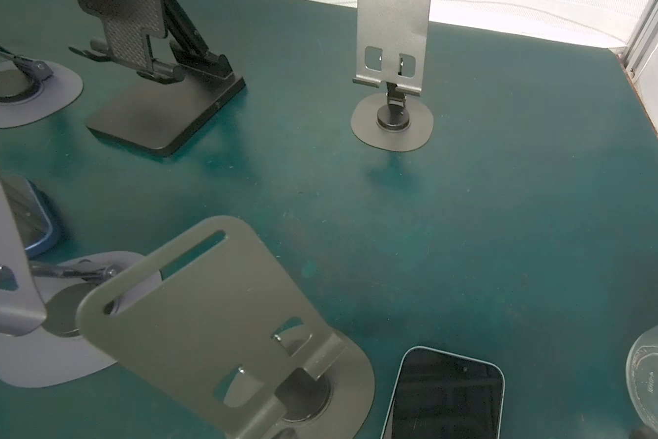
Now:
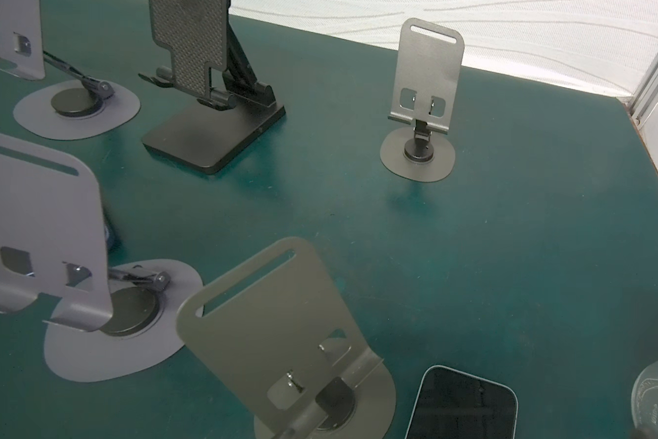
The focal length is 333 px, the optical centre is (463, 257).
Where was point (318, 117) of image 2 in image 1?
[282, 88]
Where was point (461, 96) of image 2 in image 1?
[435, 53]
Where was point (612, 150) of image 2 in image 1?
[604, 105]
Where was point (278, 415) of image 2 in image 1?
[231, 414]
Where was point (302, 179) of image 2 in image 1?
[267, 156]
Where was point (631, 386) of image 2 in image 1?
[626, 355]
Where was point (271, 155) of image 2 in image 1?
[233, 132]
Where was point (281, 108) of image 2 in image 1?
[239, 80]
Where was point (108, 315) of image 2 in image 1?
[42, 316]
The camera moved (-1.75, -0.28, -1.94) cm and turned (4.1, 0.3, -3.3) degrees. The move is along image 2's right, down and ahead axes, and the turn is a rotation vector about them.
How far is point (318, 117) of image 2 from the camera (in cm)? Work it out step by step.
Match in image 1: (282, 88)
Lens distortion: small, but non-square pixels can throw off triangulation
Estimated depth ≈ 37.9 cm
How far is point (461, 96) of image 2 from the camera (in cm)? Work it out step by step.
Match in image 1: (435, 53)
Lens distortion: small, but non-square pixels can throw off triangulation
Estimated depth ≈ 46.7 cm
